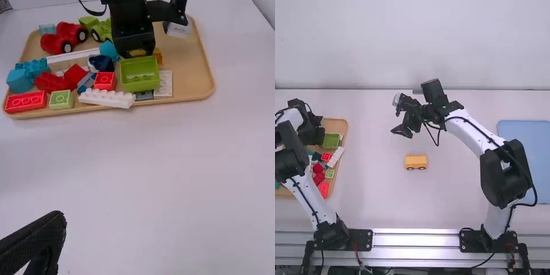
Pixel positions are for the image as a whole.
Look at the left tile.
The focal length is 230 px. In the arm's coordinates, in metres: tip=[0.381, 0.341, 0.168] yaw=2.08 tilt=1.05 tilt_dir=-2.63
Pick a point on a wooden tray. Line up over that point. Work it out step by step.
Wooden tray: at (204, 74)
Going straight down, the gripper lands at: (176, 267)
Offset right in the picture ≈ 0.059 m
Offset up in the picture ≈ 0.325 m
Picture right, in the arm's axes = (cos(yaw), sin(yaw)) = (cos(2.08), sin(2.08)) = (-0.487, 0.873)
Picture up, in the arm's axes = (-sin(yaw), cos(yaw)) = (-0.873, -0.487)
Move = offset right × picture right + offset up × picture up = 0.059 × (-0.487, 0.873) + 0.325 × (-0.873, -0.487) = (-0.312, -0.107) m
Target = tip + move = (0.381, 0.341) + (-0.312, -0.107) = (0.069, 0.234) m
Distance to move = √((-0.312)² + (-0.107)²) = 0.330 m
Already lined up (within 0.02 m)? 0.330 ≥ 0.02, so no
